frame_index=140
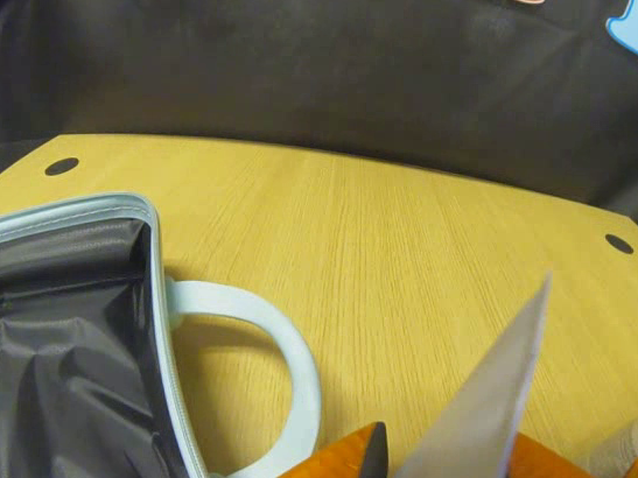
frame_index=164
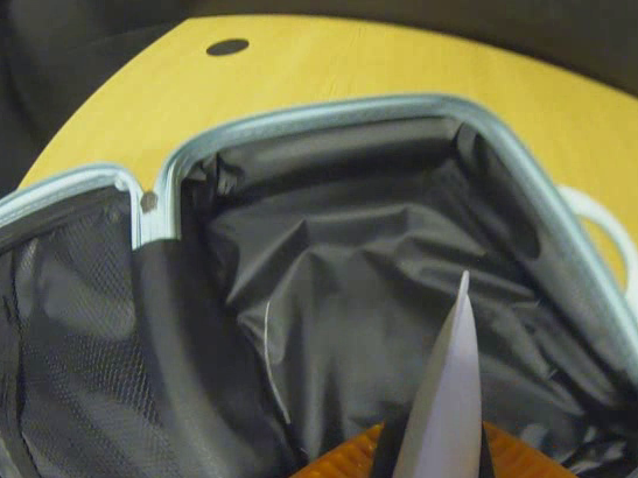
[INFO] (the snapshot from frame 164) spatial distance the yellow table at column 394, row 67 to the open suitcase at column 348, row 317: 0.348 m.
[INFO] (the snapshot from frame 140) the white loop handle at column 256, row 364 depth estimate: 0.226 m.
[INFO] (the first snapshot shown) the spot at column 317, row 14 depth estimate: 0.402 m.
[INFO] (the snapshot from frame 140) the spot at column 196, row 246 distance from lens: 0.329 m.
